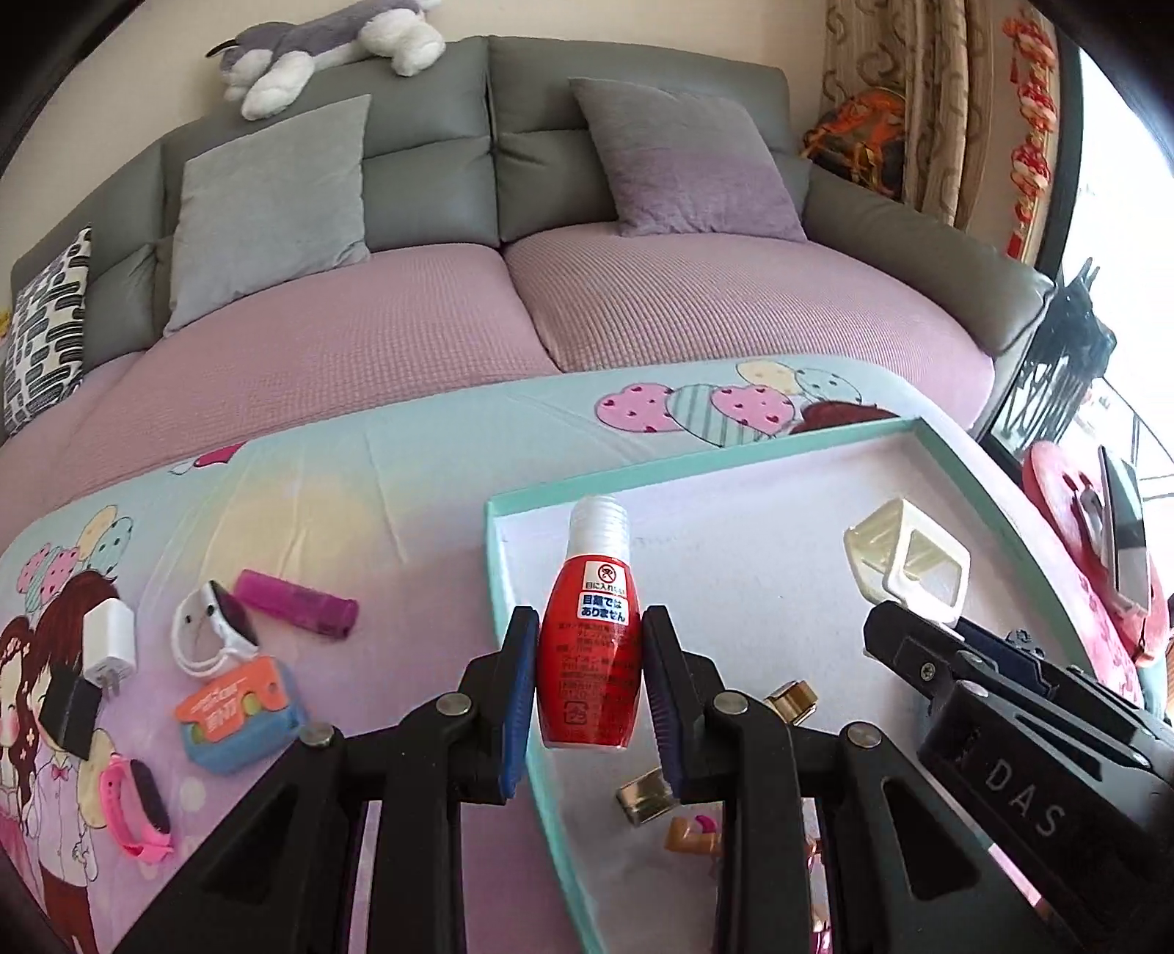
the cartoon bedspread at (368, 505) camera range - 24 centimeters
